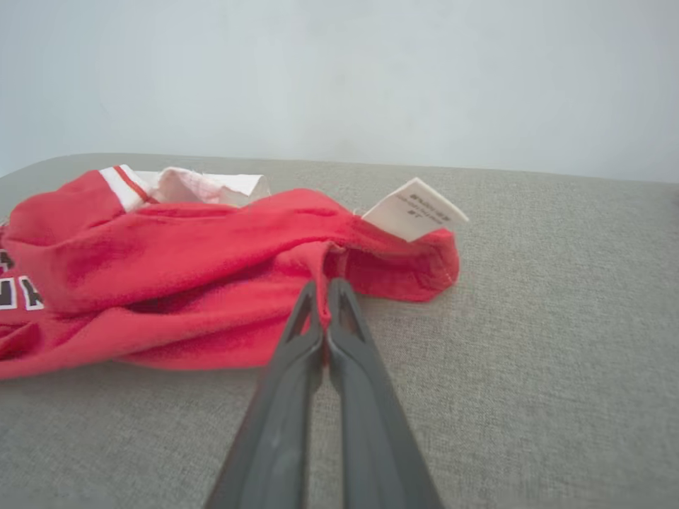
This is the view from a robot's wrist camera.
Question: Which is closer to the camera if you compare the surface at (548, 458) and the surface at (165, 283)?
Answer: The surface at (548, 458).

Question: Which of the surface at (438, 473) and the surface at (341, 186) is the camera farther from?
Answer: The surface at (341, 186).

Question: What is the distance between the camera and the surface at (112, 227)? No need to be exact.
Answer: 16 centimetres.

